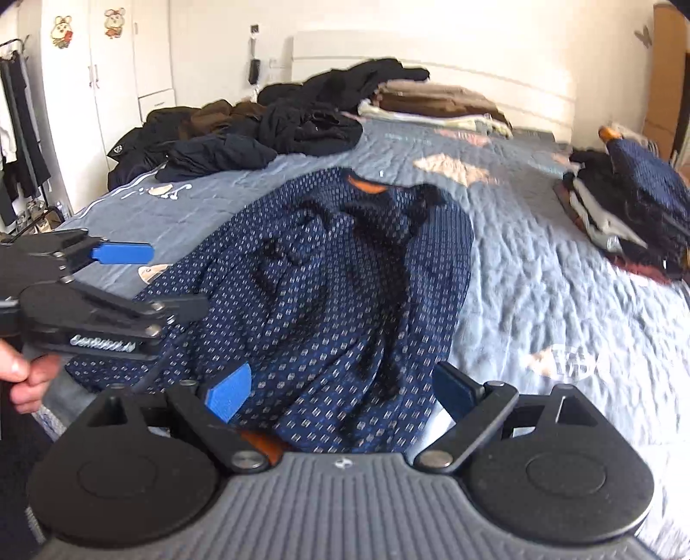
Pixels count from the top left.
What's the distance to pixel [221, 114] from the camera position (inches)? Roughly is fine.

46 inches.

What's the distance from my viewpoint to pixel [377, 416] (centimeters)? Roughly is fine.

24 centimeters.

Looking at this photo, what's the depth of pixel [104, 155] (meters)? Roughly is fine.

1.60 meters.

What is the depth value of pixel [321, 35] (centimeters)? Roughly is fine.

147 centimeters.

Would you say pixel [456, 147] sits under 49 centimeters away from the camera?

Nope.

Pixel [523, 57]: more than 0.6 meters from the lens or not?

Yep.

